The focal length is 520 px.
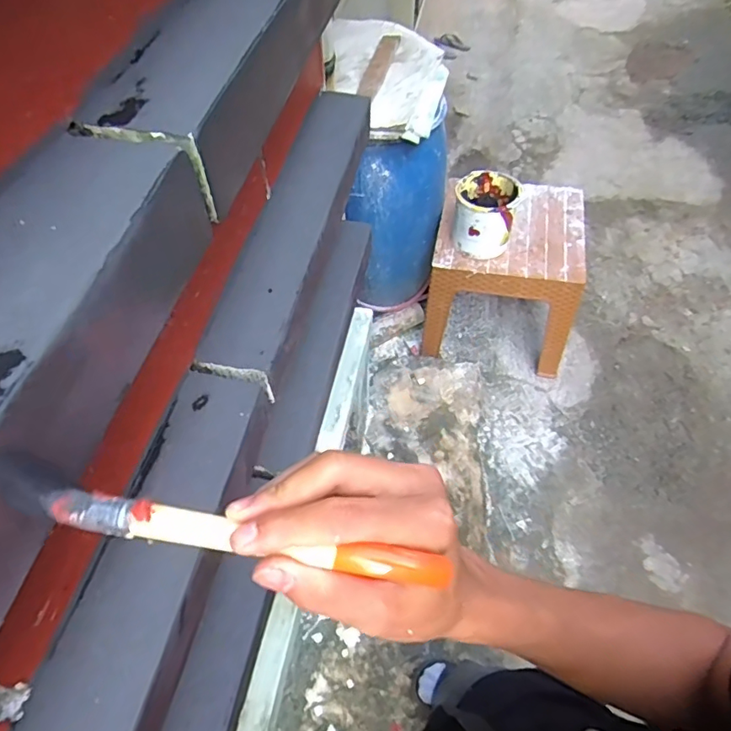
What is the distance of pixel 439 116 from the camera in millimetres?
1409

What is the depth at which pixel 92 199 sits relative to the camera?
31.4cm

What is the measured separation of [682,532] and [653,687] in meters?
1.567

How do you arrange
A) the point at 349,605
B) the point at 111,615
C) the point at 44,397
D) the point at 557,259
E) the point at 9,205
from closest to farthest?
the point at 349,605 < the point at 44,397 < the point at 9,205 < the point at 111,615 < the point at 557,259

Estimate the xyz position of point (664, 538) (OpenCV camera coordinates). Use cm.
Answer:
(92.6, 53.5, 161.1)

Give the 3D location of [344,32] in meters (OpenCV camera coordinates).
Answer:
(-0.069, -1.064, 1.664)

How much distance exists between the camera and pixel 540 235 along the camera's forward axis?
65.39 inches

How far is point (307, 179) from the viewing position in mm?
790

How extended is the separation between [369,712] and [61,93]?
1.442m

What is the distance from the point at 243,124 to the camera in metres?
0.429

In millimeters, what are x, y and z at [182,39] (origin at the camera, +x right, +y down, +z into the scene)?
(-151, -269, 430)

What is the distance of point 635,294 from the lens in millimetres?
2181

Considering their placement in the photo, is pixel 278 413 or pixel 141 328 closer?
pixel 141 328

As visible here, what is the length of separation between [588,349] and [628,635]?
183.6cm

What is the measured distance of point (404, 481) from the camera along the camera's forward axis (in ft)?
0.799

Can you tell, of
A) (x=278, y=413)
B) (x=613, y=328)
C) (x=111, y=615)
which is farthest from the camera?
(x=613, y=328)

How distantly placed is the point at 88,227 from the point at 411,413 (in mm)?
1566

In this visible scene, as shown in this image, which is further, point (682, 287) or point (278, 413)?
point (682, 287)

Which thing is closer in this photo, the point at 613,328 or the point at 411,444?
the point at 411,444

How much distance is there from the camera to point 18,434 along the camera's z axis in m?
0.240

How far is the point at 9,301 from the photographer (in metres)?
0.266

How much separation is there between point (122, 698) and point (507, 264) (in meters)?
1.461

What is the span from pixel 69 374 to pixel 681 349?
2263 mm
